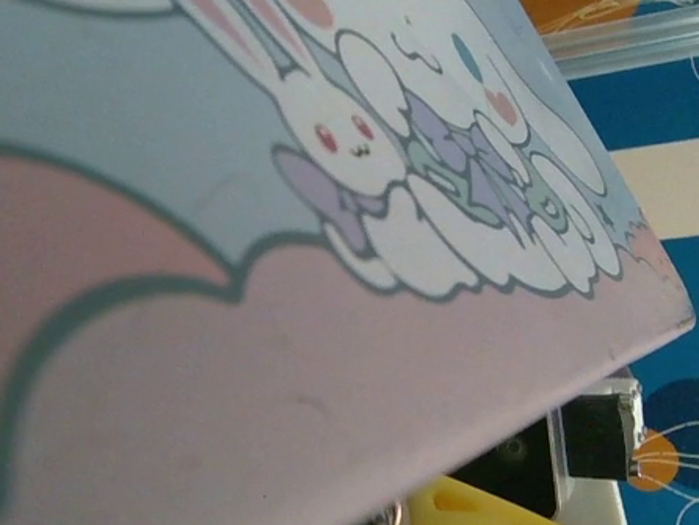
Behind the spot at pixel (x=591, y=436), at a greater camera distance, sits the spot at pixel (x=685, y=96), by 535 millimeters.
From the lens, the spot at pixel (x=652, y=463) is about 620 millimeters away.
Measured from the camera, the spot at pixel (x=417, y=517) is 75 millimeters away.
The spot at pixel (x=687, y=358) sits 638 millimeters from the camera.
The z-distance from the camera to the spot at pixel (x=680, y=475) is 611 millimeters.
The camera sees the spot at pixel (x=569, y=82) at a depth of 744 millimeters.
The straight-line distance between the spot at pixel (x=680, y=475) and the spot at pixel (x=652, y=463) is 28 millimeters.
